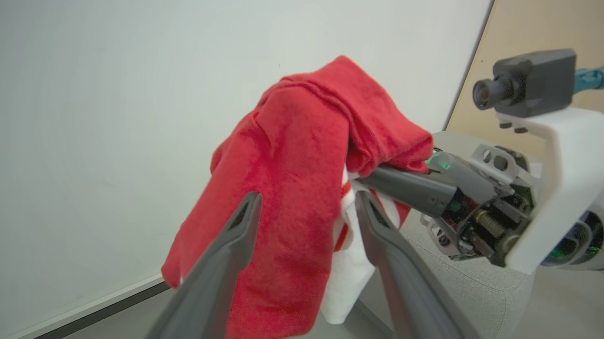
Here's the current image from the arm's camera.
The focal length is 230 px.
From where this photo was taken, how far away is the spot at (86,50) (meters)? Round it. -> 0.35 m
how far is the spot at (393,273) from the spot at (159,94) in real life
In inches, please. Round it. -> 21 in
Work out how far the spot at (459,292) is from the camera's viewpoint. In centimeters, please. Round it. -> 41 cm
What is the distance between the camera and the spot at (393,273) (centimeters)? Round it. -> 7 cm
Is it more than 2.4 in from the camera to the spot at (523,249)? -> Yes
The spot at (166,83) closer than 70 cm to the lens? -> Yes
